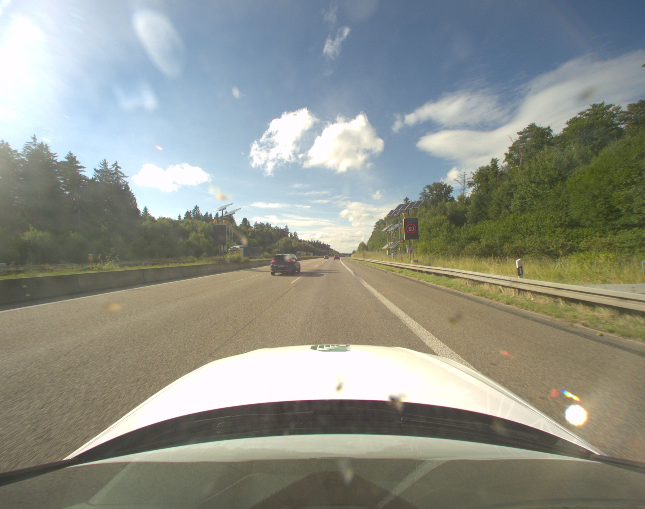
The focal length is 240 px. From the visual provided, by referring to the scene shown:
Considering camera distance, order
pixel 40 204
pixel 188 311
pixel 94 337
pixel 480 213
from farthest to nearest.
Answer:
1. pixel 40 204
2. pixel 480 213
3. pixel 188 311
4. pixel 94 337

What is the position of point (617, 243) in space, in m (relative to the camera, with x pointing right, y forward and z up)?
(22.34, 18.54, 0.74)

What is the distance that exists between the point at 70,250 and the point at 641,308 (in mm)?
59625

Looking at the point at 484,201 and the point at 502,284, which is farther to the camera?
the point at 484,201

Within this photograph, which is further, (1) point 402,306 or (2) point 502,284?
(2) point 502,284

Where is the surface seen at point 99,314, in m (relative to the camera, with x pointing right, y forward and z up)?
(-6.09, 6.45, -1.61)

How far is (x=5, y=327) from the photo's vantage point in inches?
209

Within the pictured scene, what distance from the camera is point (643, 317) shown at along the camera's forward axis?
173 inches

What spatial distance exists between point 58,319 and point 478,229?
38452 mm

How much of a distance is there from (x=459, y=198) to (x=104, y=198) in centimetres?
10627

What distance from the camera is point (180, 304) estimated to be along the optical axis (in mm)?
7766

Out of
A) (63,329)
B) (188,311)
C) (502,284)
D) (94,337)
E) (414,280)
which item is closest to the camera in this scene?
(94,337)

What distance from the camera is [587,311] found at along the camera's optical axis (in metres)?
5.38

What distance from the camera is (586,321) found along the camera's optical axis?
4.92 meters

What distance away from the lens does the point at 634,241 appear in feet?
57.3

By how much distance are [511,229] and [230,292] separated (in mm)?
32409

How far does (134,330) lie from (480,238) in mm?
36959

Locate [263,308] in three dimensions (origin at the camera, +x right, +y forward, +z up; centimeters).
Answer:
(-183, 699, -159)

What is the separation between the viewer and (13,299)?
805 cm

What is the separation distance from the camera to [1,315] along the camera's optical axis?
6498 millimetres

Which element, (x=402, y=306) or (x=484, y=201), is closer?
(x=402, y=306)

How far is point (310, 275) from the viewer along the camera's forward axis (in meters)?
17.8

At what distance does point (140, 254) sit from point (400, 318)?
72324mm
